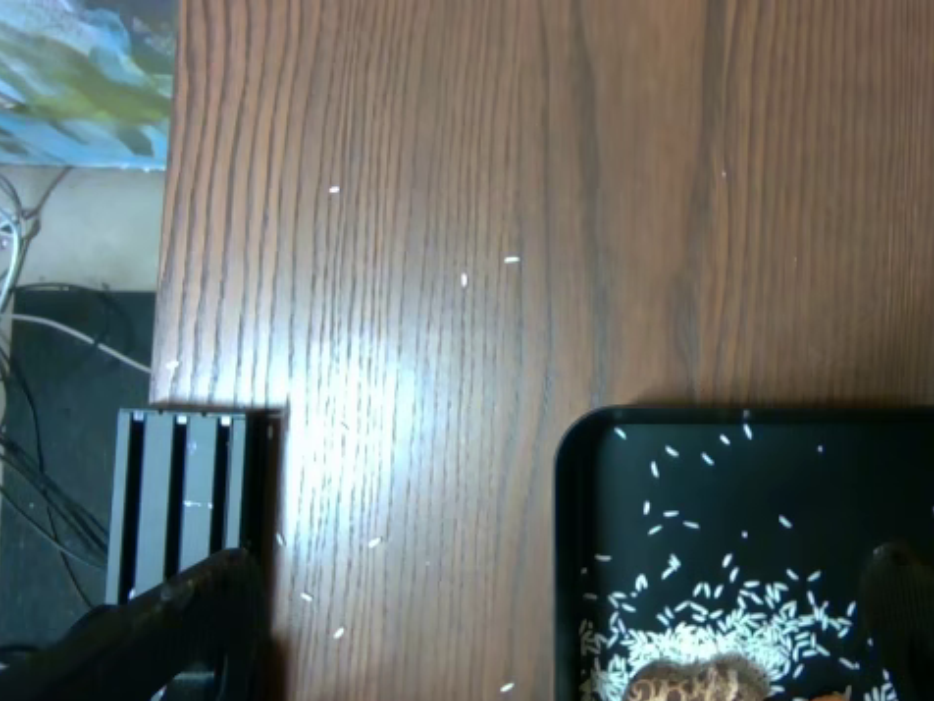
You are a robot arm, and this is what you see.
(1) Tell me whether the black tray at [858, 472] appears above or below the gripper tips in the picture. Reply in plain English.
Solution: In the picture, the black tray at [858, 472] is above the gripper tips.
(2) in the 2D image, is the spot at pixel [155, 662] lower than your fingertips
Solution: Yes.
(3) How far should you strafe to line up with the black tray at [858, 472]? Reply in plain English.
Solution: 5.2 inches to the right to line up with the black tray.
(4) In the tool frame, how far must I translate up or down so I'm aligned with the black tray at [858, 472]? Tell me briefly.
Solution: Move the gripper 4.0 inches down.
